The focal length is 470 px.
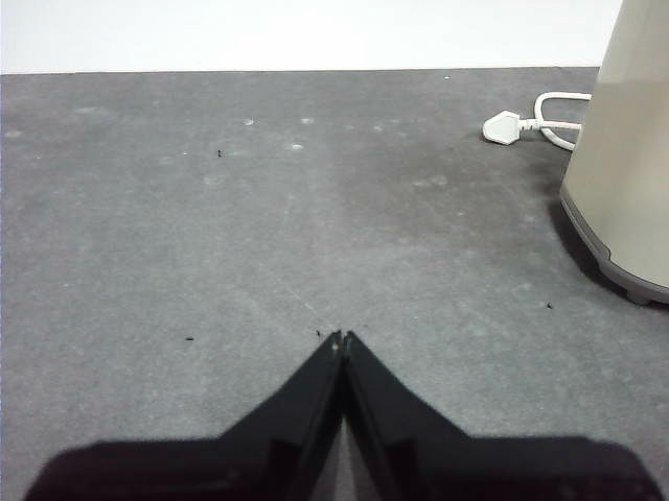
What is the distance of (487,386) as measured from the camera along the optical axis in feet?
0.82

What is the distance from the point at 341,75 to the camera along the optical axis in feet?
2.26

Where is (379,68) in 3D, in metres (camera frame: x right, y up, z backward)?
(0.057, 0.278, -0.722)

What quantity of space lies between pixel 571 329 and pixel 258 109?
1.408 feet

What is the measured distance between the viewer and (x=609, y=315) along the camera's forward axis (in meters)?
0.30

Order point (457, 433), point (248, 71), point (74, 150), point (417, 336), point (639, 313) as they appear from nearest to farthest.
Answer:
point (457, 433)
point (417, 336)
point (639, 313)
point (74, 150)
point (248, 71)

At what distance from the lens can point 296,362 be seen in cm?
26.0

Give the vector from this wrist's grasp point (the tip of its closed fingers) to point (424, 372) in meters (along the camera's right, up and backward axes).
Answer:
(0.044, -0.036, -0.134)

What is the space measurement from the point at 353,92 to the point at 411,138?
0.16 meters

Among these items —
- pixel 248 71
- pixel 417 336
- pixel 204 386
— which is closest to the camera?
pixel 204 386

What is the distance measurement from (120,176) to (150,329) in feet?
0.67

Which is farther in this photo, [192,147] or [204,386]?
[192,147]

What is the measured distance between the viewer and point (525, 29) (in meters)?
0.72

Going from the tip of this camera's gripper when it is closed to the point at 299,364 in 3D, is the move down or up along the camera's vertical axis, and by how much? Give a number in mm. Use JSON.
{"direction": "down", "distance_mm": 32}

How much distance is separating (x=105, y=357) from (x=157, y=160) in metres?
0.25

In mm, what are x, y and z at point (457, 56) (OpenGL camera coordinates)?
(176, 298, -729)

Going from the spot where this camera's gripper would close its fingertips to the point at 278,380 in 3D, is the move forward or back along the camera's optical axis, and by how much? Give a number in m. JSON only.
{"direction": "forward", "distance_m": 0.127}

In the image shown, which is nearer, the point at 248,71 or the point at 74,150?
the point at 74,150

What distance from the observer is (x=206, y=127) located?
0.52 m

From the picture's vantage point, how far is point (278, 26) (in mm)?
669

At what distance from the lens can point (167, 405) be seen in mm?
236

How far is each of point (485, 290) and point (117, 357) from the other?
22.6 cm

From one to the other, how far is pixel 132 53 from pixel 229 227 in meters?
0.44

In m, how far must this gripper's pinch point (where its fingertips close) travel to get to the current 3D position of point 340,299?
0.18

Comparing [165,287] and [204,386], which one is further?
[165,287]

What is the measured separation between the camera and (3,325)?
0.28 m

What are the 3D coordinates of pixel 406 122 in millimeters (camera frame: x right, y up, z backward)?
(74, 149, -550)
